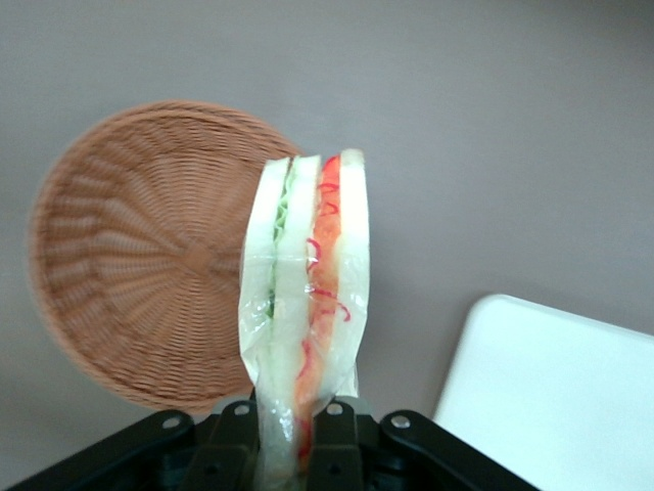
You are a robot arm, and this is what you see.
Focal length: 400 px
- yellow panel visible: N.
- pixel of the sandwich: (307, 297)
